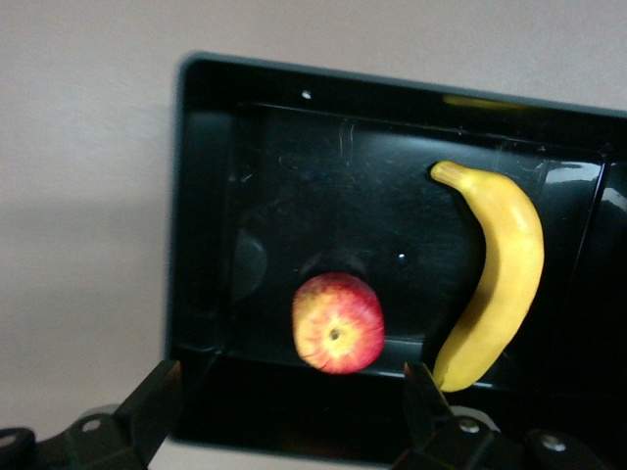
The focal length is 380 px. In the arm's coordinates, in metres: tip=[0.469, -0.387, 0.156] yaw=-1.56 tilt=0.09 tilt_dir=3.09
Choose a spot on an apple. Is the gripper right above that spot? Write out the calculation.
Apple: at (338, 323)
Spot straight below the gripper: (303, 297)
Offset right in the image ≈ 0.024 m
Offset up in the image ≈ -0.014 m
Image right, in the arm's axes = (cos(yaw), sin(yaw)) = (cos(-1.56), sin(-1.56)) = (0.011, -1.000)
Image up, in the arm's axes = (-sin(yaw), cos(yaw)) = (1.000, 0.011)
Move = offset right × image right + offset up × image up = 0.024 × (0.011, -1.000) + (-0.014) × (1.000, 0.011) = (-0.014, -0.024) m
Goal = tip + move = (0.469, -0.387) + (-0.014, -0.024) = (0.455, -0.411) m
Length of the move = √((-0.014)² + (-0.024)²) = 0.028 m
Lined up (within 0.02 m)? 0.028 ≥ 0.02, so no
